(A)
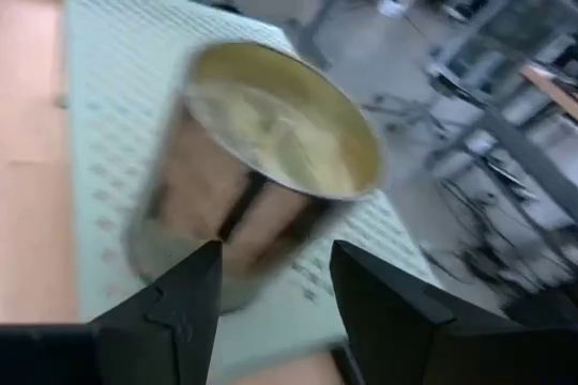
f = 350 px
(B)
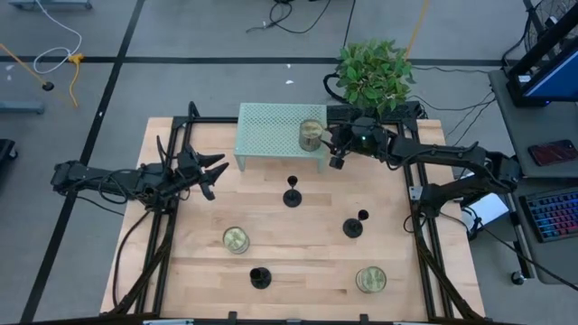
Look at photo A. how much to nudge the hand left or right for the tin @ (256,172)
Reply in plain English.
Seen from the wrist camera, the tin @ (256,172) is offset from the fingertips by 0.7 cm to the left.
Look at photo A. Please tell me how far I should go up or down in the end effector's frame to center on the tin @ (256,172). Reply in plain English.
Aligning the fingers with the tin @ (256,172), as seen in the wrist camera, takes a vertical move of 3.0 cm up.
